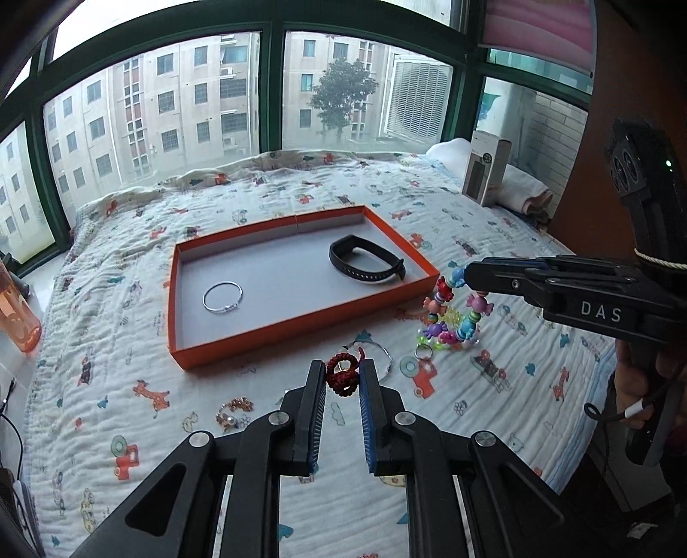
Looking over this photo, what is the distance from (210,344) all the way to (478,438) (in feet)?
0.698

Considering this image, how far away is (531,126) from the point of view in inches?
30.81

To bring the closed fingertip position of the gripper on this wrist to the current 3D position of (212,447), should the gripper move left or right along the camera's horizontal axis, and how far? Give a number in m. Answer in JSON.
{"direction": "left", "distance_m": 0.037}

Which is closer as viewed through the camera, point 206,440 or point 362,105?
point 206,440

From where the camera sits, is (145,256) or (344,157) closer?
(145,256)

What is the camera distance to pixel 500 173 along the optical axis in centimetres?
50.1

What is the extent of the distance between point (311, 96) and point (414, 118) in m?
0.352

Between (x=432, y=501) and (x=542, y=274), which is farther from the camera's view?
(x=542, y=274)

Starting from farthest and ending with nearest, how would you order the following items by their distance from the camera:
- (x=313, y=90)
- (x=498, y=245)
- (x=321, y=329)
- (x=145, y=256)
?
(x=313, y=90) → (x=498, y=245) → (x=145, y=256) → (x=321, y=329)

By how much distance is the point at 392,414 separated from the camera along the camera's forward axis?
7.8 centimetres

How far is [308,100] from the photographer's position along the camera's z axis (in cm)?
51.9

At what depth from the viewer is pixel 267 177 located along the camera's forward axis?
1.731 feet

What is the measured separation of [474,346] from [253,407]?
0.229 m

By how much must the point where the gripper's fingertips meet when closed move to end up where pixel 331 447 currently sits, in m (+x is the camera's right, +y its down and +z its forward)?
(-0.009, 0.081, 0.051)

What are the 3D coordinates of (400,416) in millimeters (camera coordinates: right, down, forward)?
(18, 37, 75)

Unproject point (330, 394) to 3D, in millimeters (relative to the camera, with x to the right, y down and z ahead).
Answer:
(-12, 82, 216)

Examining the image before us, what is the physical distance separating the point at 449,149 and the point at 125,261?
0.868m

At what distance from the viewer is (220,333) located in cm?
25.0

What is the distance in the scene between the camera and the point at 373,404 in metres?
0.083

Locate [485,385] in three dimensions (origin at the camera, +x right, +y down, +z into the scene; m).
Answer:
(0.140, 0.086, 0.224)

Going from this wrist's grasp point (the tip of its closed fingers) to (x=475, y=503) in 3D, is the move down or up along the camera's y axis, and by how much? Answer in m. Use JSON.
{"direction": "down", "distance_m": 0.017}

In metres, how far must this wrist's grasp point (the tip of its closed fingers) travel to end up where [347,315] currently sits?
0.139

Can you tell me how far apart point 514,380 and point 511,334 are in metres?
0.067

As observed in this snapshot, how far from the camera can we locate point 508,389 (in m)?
0.219

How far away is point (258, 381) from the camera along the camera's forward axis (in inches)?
8.59

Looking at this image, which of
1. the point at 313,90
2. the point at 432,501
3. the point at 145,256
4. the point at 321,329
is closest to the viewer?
the point at 432,501

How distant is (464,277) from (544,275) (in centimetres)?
6.1
